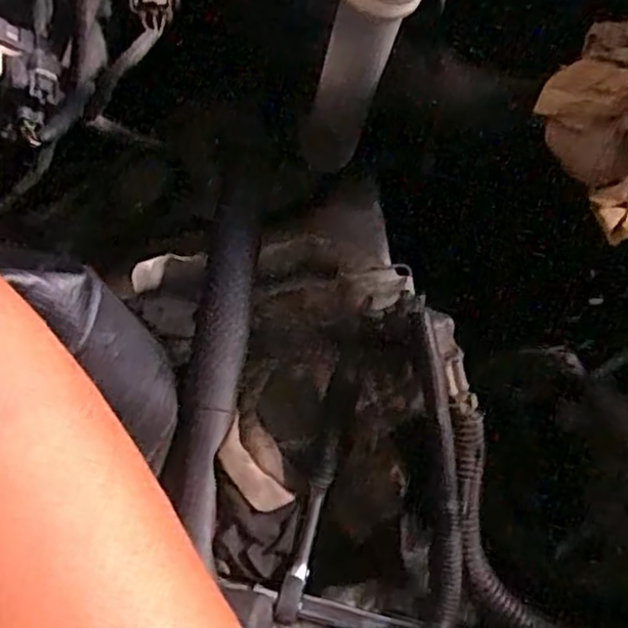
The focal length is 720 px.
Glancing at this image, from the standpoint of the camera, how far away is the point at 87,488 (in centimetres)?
16.8

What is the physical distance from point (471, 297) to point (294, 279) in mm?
116

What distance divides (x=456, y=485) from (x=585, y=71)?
0.202 m

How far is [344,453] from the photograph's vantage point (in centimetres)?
36.8

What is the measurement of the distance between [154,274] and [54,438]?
25.2cm

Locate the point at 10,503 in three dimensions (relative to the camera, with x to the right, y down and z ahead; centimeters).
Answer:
(-6.5, 4.0, 15.6)

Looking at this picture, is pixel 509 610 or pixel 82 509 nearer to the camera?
pixel 82 509

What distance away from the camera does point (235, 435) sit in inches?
14.79

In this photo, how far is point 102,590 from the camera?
0.521ft

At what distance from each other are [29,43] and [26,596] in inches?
9.07

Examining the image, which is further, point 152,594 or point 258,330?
point 258,330

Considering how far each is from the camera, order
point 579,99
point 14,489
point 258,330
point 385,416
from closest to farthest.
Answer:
point 14,489 < point 579,99 < point 385,416 < point 258,330

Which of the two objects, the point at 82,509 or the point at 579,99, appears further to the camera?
the point at 579,99

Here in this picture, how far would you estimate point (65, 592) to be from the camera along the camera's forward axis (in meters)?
0.155

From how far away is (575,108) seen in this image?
33.2 centimetres

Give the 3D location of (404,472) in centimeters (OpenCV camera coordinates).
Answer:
(4.5, 7.8, 35.8)

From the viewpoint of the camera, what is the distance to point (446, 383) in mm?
340

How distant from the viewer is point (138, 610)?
0.162m

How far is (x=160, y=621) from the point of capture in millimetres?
164

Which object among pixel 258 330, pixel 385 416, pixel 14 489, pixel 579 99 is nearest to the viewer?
pixel 14 489

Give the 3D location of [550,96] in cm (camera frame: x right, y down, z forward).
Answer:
(11.2, -10.3, 33.5)

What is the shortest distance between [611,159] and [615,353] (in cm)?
12.1
